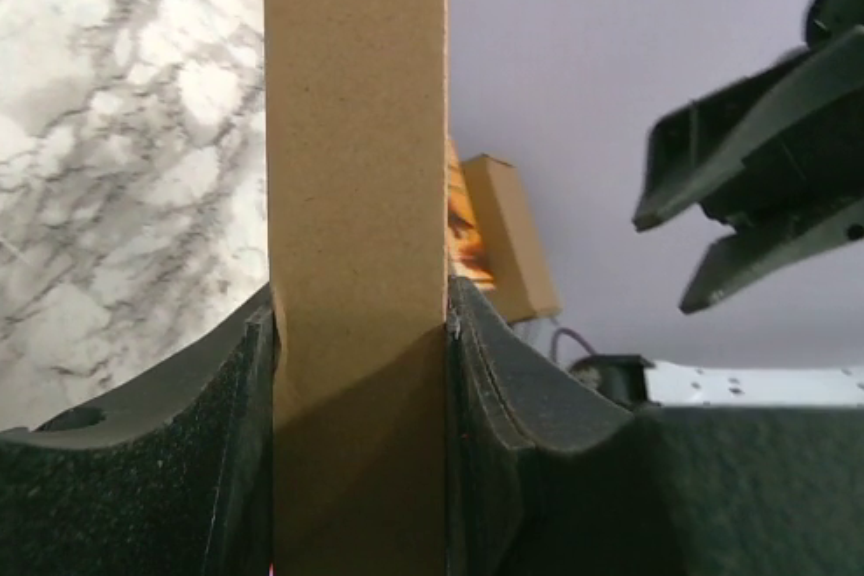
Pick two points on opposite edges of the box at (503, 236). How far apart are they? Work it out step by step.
True span ≈ 18.1 cm
Endpoints: (478, 156), (530, 318)
Apparent span = √((530 − 478)² + (318 − 156)²) = 170 px
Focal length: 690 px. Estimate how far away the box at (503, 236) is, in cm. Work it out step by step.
Distance = focal length × true span ÷ apparent span = 690 × 18.1 ÷ 170 = 73.5 cm
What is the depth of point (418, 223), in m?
0.112
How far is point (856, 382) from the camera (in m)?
0.521
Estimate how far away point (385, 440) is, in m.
0.114
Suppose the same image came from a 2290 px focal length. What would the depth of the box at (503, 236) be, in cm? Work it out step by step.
Distance = focal length × true span ÷ apparent span = 2290 × 18.1 ÷ 170 = 243.8 cm
